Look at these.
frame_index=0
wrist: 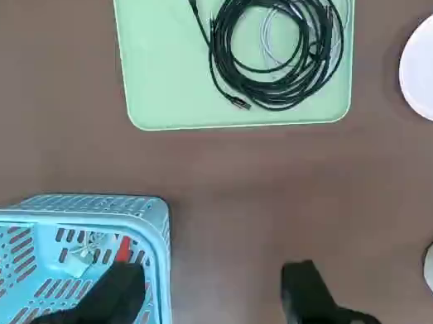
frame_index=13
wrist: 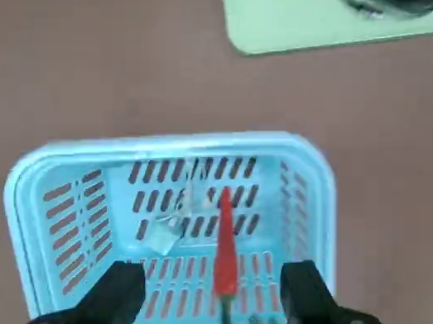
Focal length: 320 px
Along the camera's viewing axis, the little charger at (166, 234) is 48.1 centimeters out.
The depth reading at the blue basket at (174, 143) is 30.1 centimeters.
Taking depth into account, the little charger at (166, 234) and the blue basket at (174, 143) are 22.3 centimeters apart.
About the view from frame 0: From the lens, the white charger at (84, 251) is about 62.0 centimeters away.
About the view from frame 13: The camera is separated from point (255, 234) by 50.5 centimeters.
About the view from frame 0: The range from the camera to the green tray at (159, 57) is 54.1 centimeters.
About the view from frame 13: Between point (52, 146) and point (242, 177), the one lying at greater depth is point (242, 177).
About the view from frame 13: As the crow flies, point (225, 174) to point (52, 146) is 24.4 centimeters.
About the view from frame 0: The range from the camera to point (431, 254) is 57.5 centimeters.
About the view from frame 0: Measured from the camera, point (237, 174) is 58.0 centimeters away.
